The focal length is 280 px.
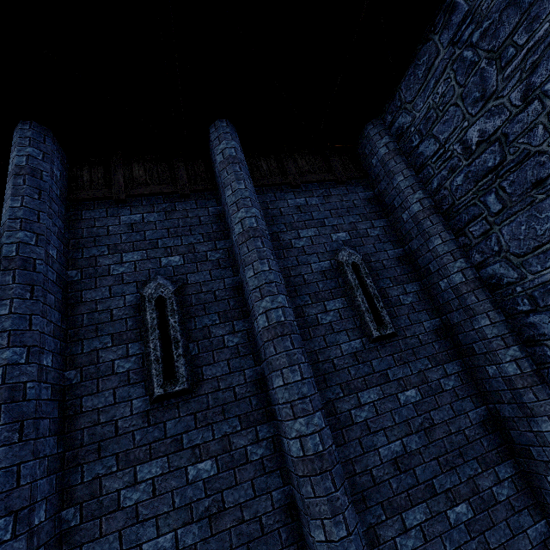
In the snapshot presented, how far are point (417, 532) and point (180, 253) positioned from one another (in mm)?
5147

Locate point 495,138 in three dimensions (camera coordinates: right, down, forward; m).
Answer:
(3.22, -1.99, 4.01)

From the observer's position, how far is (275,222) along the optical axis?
530cm

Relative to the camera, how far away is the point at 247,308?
4406mm

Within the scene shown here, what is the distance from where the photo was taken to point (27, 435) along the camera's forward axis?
8.95 ft

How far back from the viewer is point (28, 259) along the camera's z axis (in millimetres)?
3402

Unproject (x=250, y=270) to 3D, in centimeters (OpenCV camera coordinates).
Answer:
(-35, -7, 394)

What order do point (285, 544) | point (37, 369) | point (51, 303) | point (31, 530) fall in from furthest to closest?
point (51, 303), point (285, 544), point (37, 369), point (31, 530)

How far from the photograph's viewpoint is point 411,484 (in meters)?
3.76

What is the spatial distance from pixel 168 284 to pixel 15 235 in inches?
74.8

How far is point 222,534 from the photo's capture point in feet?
10.5

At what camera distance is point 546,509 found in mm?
3867

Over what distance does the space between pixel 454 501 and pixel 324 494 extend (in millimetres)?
2315

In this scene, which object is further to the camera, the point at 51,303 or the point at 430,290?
the point at 430,290

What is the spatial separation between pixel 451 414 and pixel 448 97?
16.9ft

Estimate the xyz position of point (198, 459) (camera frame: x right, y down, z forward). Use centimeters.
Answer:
(-97, 231, 345)

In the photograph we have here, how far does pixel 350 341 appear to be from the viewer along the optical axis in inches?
177

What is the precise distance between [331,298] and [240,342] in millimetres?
1741

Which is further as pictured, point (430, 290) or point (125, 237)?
point (430, 290)

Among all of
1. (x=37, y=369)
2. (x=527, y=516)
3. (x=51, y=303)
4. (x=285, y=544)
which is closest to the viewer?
(x=37, y=369)

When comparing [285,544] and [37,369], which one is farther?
[285,544]

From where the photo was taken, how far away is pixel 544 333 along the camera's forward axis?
384cm

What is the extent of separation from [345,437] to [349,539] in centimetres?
122
